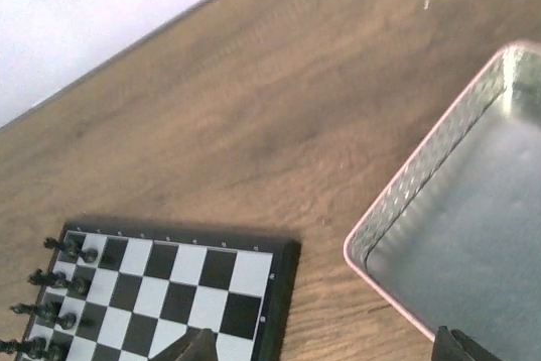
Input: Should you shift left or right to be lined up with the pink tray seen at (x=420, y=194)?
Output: right
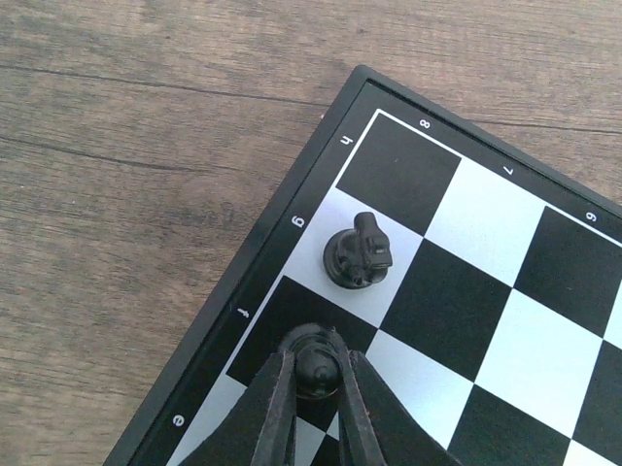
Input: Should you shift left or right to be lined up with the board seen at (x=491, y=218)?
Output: right
